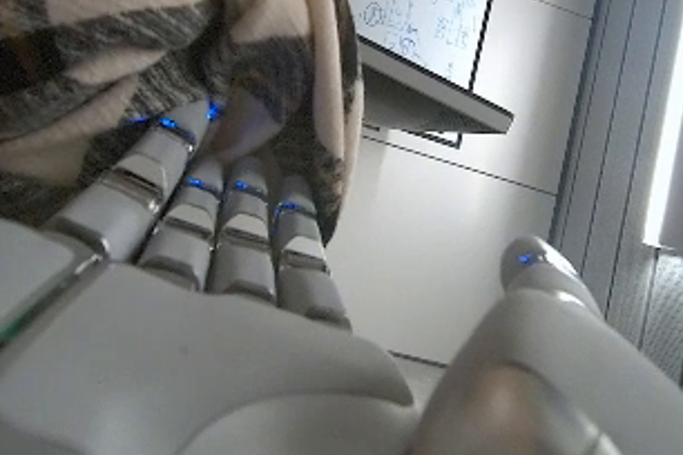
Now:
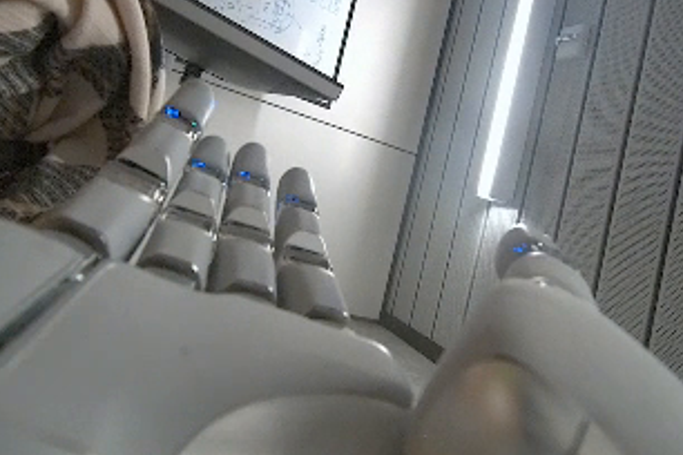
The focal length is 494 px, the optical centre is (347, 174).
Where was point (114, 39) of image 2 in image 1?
[302, 27]
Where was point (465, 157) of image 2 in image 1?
[620, 197]
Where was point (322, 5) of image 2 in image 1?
[448, 41]
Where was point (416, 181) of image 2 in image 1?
[557, 225]
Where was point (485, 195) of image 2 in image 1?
[652, 241]
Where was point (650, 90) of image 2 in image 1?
out of view
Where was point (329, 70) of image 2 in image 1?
hidden
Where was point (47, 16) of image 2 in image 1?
out of view
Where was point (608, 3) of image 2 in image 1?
out of view
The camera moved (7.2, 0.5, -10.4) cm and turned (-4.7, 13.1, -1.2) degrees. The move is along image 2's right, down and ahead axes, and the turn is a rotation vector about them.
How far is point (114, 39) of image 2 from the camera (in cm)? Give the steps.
Match in image 1: (302, 27)
Lens distortion: small, but non-square pixels can throw off triangulation
Depth ≈ 26.2 cm
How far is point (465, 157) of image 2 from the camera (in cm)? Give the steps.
Match in image 1: (620, 197)
Lens distortion: small
With the camera's turn undone = (620, 197) rotated by (4.7, -13.1, 1.2) degrees = (487, 160)
Parallax in x = 487 − 465 = 22 px
Pixels from centre = 487 − 347 = 140 px
Depth = (focal length × move right − pixels from centre × move ahead) / parallax = (494 × 7.2 − 140 × (-10.4)) / 22 = (3556.8 − (-1456)) / 22 = 5012.8 / 22 = 227.9 cm
